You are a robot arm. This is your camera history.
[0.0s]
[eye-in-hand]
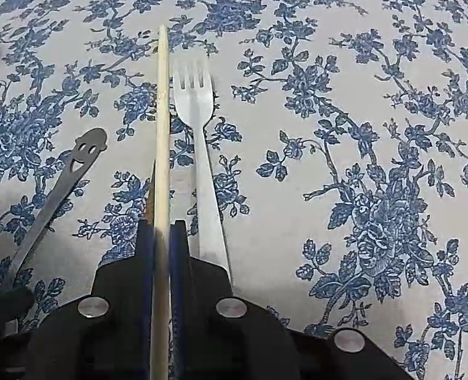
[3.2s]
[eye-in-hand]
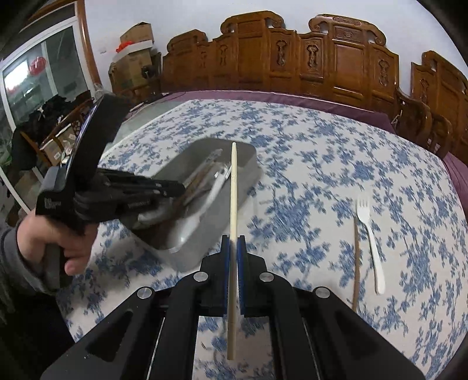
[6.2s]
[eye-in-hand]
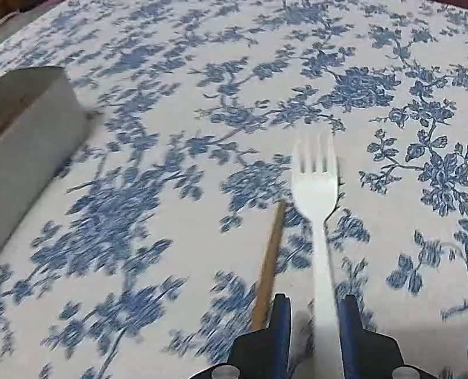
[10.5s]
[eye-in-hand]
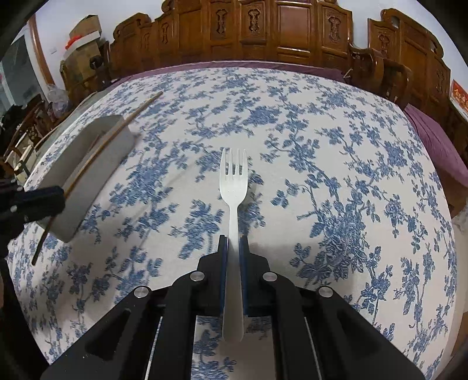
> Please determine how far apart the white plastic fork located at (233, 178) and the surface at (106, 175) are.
19.2 centimetres
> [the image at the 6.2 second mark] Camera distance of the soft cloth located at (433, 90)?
23.9 centimetres
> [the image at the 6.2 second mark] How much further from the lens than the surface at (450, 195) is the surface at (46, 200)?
5.3 centimetres
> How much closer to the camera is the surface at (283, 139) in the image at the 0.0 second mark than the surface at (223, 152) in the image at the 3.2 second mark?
9.4 centimetres
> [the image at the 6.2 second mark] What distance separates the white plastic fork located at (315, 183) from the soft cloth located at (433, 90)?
14.2 centimetres
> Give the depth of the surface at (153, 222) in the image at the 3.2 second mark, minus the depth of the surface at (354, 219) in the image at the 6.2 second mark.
4.4 centimetres
